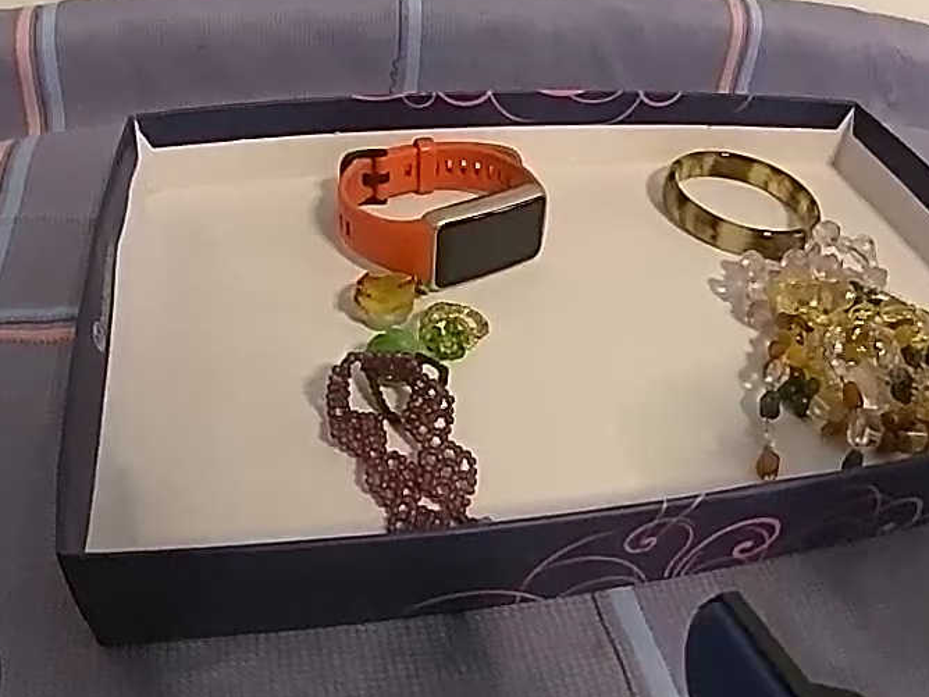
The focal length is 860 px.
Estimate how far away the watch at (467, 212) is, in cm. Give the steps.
Real size: about 6.3 cm
Endpoints: (338, 212), (545, 212)
Size in pixels = 545 - 338 = 207 px
Distance from the camera = focal length * real size / size in pixels = 860 * 6.3 / 207 = 26.2 cm
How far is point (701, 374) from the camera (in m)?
0.226
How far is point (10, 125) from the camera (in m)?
0.361
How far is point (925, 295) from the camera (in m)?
0.256
